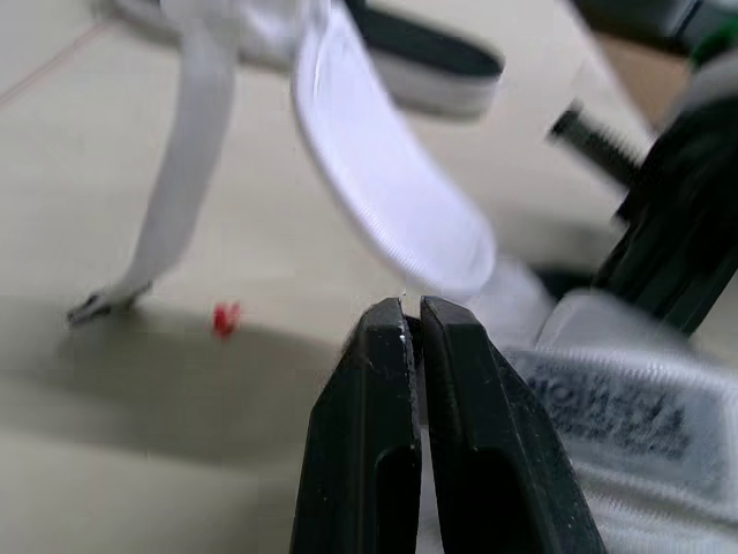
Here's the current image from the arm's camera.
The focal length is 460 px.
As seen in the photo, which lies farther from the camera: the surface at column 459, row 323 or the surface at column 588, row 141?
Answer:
Probably the surface at column 588, row 141.
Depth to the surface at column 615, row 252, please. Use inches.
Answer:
The depth is 6.3 inches.
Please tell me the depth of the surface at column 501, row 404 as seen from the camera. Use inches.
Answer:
2.5 inches.
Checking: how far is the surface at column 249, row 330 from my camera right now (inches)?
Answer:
Its depth is about 6.1 inches.
